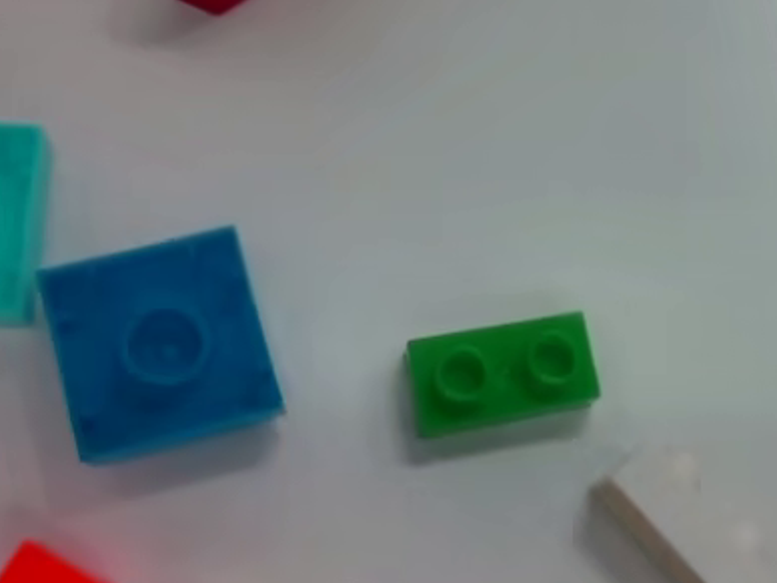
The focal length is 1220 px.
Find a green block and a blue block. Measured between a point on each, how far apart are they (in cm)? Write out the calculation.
Green block: at (515, 371), depth ≈ 20.6 cm
Blue block: at (155, 323), depth ≈ 19.7 cm
Gap in the image plane ≈ 5.8 cm
Depth gap = 20.6 - 19.7 = 0.9 cm
Straight-line distance = sqrt(gap in the image plane^2 + depth gap^2) = sqrt(5.8^2 + 0.9^2) = 5.9 cm
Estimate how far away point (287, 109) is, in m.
0.22
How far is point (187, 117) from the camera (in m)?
0.22
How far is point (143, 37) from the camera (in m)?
0.22
